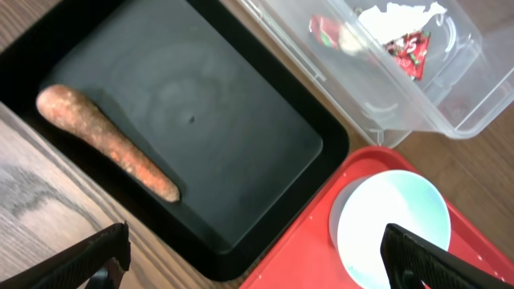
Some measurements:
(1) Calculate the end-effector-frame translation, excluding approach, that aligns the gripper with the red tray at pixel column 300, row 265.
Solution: right by 48 mm / down by 168 mm
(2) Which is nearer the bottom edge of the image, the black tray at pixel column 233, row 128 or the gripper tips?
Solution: the gripper tips
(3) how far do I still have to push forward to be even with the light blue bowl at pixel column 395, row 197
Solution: 163 mm
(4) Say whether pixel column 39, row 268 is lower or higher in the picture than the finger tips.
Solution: lower
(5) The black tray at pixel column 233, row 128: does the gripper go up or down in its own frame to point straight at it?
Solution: down
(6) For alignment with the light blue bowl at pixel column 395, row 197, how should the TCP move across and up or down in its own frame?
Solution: right by 154 mm / down by 107 mm
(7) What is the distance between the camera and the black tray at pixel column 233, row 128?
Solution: 268 mm
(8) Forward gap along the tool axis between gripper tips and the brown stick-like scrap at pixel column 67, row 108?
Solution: 135 mm
